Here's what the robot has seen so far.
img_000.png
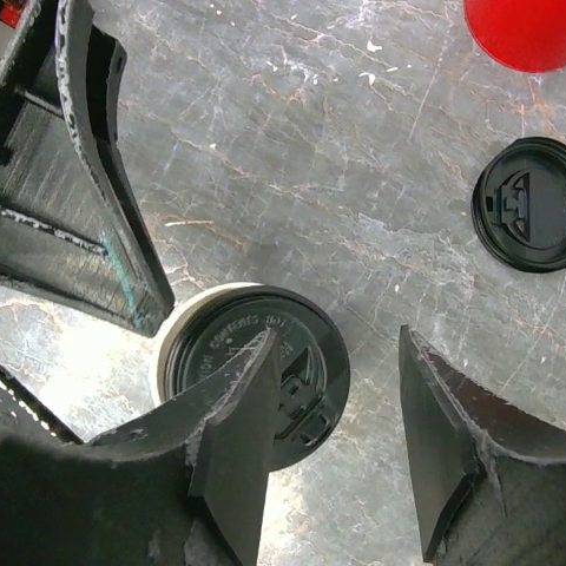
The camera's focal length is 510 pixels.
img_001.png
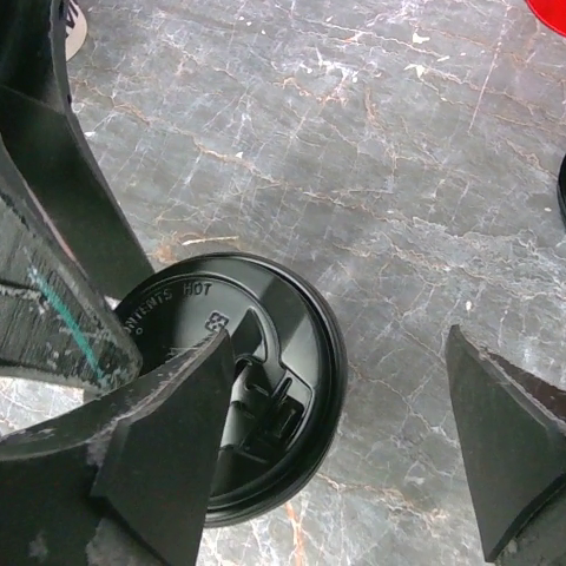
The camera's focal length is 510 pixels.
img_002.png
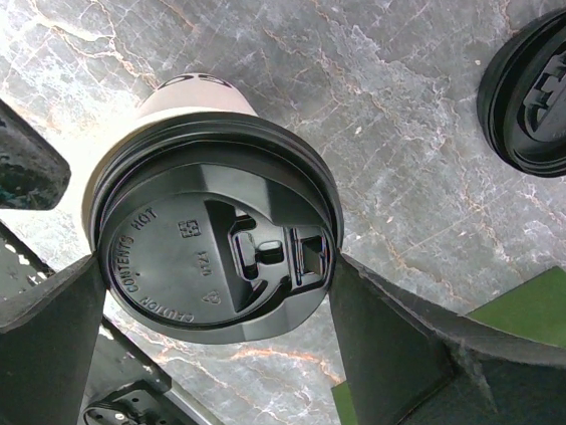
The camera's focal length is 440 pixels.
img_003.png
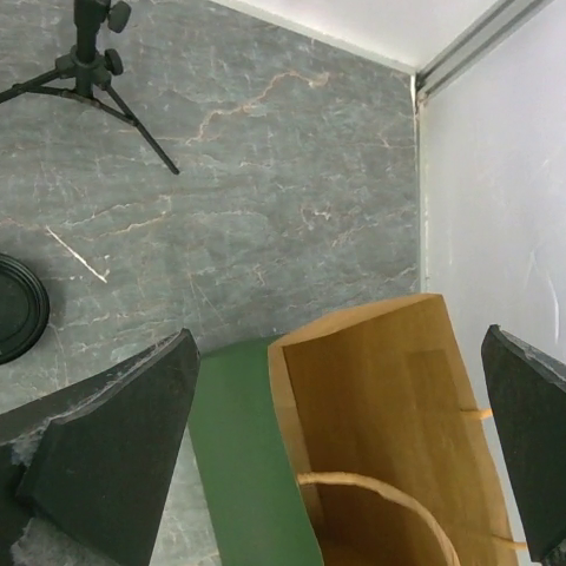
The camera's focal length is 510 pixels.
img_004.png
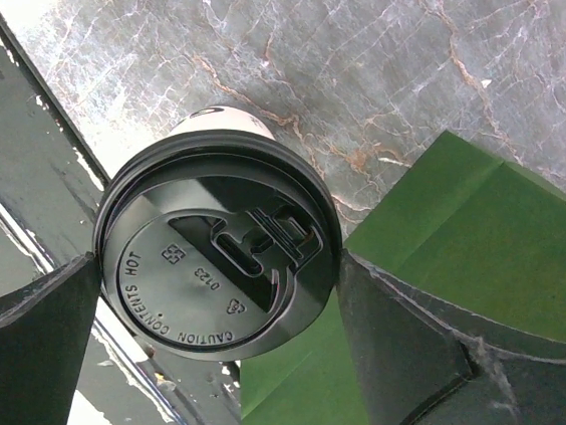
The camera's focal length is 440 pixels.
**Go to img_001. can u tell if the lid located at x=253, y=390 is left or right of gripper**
The answer is left.

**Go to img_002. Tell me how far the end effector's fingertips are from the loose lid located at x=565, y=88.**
Around 225mm to the loose lid located at x=565, y=88.

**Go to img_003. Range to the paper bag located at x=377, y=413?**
371mm or so.

